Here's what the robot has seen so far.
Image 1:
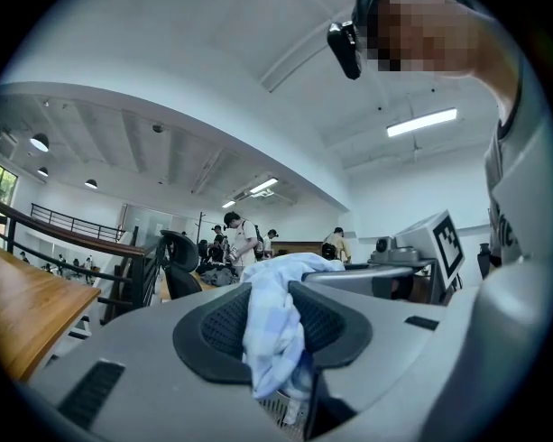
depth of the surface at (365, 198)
2.89 meters

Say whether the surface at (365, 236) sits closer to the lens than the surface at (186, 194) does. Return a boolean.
true

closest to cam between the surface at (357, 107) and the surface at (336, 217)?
the surface at (357, 107)

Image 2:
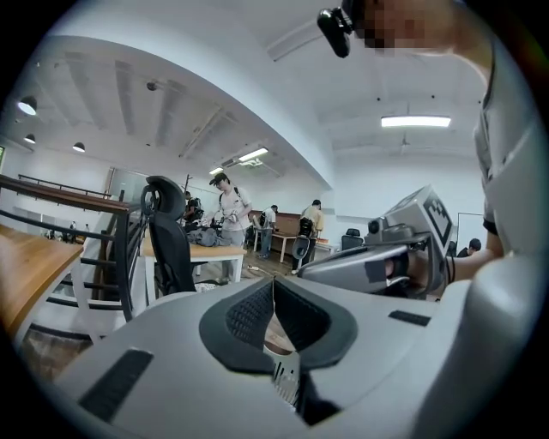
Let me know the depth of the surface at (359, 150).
2.63 meters

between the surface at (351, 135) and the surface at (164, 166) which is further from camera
the surface at (164, 166)

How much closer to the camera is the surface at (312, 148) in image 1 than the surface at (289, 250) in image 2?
1.59 meters

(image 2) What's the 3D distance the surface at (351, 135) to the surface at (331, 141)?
0.51 meters

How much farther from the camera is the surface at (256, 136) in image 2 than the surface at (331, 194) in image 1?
0.95 meters

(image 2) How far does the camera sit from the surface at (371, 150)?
2.48 meters

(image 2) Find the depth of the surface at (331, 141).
2.81 meters

